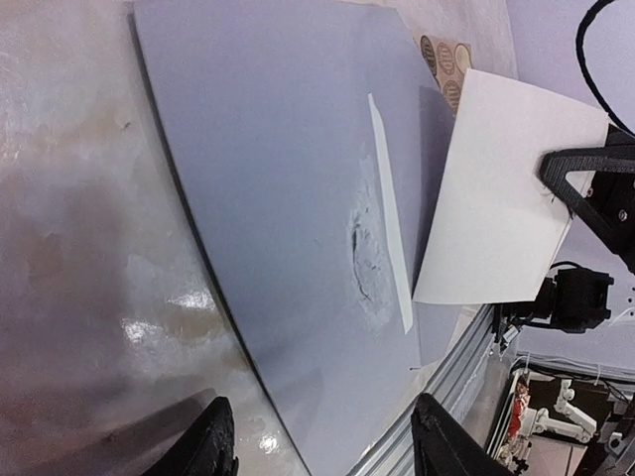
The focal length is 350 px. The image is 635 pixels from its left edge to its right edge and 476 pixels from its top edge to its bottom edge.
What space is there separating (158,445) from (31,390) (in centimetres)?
4.1

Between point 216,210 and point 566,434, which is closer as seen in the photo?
point 216,210

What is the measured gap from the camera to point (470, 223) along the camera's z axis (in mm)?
178

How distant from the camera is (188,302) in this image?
0.090m

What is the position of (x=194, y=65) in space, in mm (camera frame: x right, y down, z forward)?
(-33, -47, 83)

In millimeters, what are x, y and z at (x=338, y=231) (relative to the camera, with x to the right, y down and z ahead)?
(8, -3, 137)

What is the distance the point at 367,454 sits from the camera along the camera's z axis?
18.1 centimetres

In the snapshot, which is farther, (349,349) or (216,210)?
(349,349)

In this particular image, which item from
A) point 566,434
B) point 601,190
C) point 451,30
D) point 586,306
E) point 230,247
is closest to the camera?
point 230,247

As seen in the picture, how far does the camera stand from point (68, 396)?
6.4 cm

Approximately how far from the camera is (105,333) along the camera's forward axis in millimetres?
72

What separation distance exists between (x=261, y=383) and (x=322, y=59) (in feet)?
0.394

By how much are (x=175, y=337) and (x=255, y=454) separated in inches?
2.41

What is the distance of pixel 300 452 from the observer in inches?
5.15

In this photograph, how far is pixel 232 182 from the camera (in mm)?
97

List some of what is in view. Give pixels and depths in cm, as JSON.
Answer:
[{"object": "faint ornament", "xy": [364, 253], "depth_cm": 15.2}, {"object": "narrow white strip", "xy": [389, 208], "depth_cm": 16.6}]

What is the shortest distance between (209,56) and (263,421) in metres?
0.121

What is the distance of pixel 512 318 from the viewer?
43.6 centimetres
